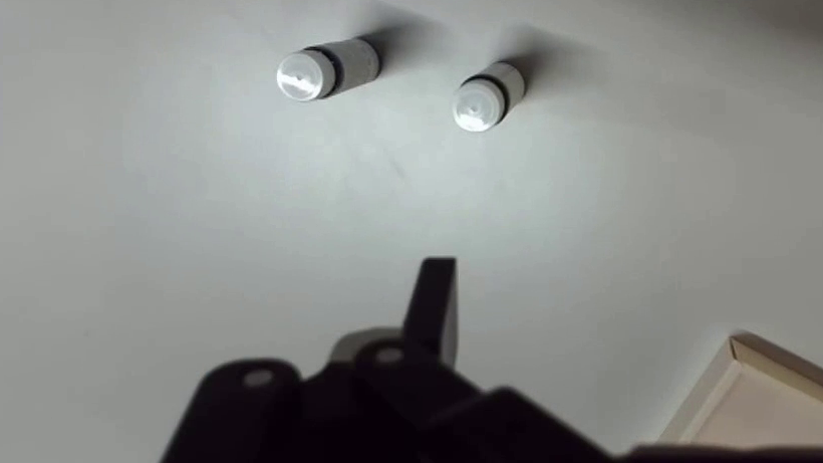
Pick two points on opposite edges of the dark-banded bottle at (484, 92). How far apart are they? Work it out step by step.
Actual size ≈ 2.4 cm
Edges: (473, 75), (502, 119)
Size in pixels = √((502 − 473)² + (119 − 75)²) = 53 px
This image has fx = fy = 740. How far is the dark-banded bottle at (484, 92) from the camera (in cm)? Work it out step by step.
Depth = focal length × actual size ÷ size in pixels = 740 × 2.4 ÷ 53 = 33.5 cm
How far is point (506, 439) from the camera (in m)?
0.089
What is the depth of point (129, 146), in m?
0.422
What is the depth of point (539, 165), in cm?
39.5
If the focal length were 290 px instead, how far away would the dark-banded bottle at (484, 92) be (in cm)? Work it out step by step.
Depth = focal length × actual size ÷ size in pixels = 290 × 2.4 ÷ 53 = 13.1 cm
